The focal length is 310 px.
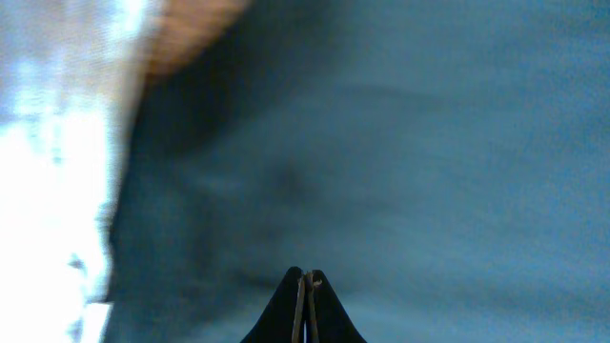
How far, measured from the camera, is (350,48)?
102 mm

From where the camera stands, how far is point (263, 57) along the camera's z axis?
101 mm

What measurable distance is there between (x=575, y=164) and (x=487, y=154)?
38 millimetres

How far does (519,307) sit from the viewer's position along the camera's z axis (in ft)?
0.48

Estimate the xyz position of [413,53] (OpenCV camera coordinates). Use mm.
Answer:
(36, -40, 104)

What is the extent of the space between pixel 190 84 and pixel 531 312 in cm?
18.2

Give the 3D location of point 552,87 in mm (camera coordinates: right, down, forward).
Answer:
(89, -31, 111)

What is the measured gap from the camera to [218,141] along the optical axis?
0.361ft

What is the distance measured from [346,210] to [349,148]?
0.03 m

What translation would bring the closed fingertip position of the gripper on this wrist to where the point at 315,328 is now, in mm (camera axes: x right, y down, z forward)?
(3, -4, -36)

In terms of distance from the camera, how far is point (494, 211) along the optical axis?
12.7cm

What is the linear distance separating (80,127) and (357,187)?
10.1 centimetres

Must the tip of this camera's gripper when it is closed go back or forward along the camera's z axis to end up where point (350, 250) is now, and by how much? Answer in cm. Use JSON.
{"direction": "forward", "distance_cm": 3.4}

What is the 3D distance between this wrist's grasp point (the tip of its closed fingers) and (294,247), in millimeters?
32

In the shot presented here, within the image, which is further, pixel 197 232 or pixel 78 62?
pixel 197 232

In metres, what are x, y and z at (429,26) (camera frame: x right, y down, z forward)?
(0.041, -0.048, 0.102)

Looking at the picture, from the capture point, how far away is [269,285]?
0.13 metres

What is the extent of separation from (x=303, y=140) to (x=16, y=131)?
0.10m

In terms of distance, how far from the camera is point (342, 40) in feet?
0.33

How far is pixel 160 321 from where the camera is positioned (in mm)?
135

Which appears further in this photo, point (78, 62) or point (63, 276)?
point (63, 276)

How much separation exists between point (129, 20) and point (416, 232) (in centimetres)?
12.7

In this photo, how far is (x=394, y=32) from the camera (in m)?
0.10

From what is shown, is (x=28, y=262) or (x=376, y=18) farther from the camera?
(x=28, y=262)

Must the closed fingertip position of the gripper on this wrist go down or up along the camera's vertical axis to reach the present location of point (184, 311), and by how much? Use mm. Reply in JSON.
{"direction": "down", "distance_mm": 27}
